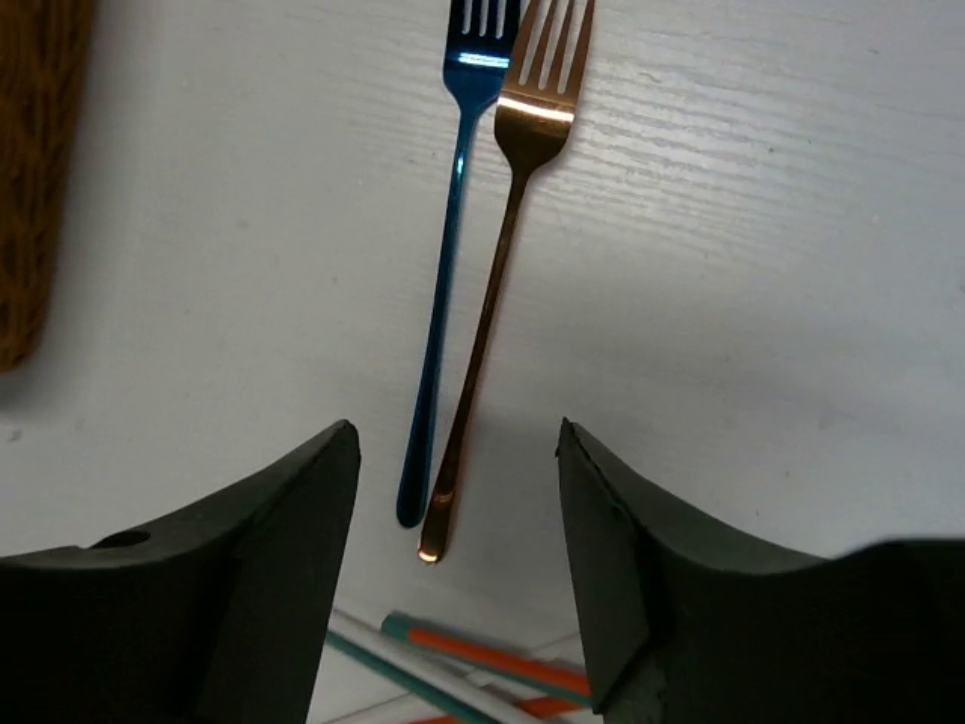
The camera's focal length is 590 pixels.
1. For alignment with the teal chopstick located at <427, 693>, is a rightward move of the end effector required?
no
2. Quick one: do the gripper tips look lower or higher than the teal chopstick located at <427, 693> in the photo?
In the photo, the gripper tips appear higher than the teal chopstick located at <427, 693>.
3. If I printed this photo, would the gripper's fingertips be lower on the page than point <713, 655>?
No.
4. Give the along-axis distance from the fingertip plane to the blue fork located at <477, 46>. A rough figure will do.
Something like 5in.
